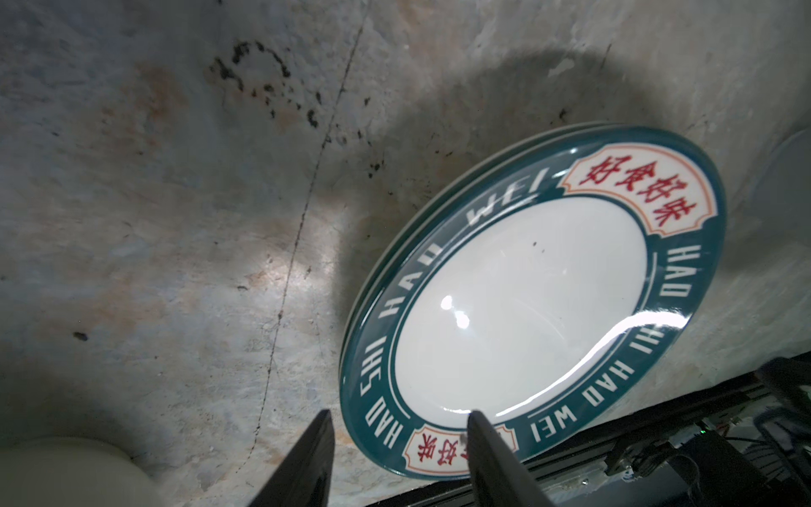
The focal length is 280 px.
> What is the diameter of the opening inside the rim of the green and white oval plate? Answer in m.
0.186 m.
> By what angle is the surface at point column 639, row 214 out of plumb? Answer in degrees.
65 deg.
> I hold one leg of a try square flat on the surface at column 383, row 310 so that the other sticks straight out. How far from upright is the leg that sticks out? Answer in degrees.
29 deg.
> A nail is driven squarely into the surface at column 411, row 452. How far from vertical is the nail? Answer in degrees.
34 deg.
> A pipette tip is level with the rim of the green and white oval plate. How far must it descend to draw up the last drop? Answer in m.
0.019 m.
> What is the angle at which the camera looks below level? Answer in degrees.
56 deg.
